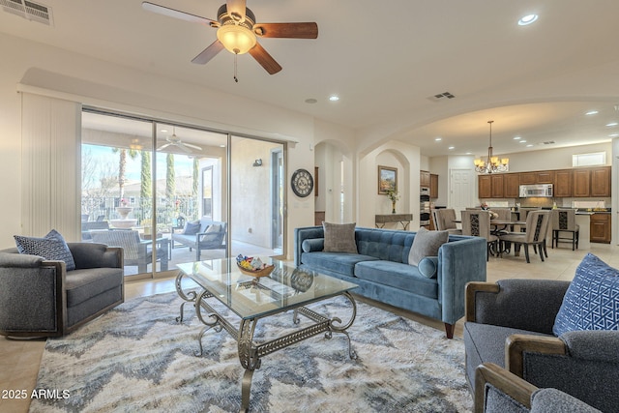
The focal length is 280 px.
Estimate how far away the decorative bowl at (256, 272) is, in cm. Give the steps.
Endpoints: (237, 267), (274, 266)
Physical span ≈ 32.2 cm
Span in the image = √((274 - 237)² + (267 - 266)²) = 37 px
Distance = focal length · physical span / span in the image = 280 · 32.2 / 37 = 243.7 cm
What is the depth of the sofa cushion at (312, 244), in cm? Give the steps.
Endpoints: (301, 246), (323, 245)
Physical span ≈ 32.1 cm
Span in the image = √((323 - 301)² + (246 - 245)²) = 22 px
Distance = focal length · physical span / span in the image = 280 · 32.1 / 22 = 408.5 cm
